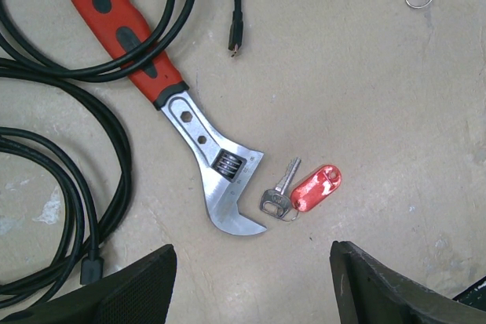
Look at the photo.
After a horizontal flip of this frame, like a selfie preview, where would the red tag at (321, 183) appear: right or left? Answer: Left.
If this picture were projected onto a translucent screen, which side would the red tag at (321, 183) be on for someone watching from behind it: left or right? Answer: Left.
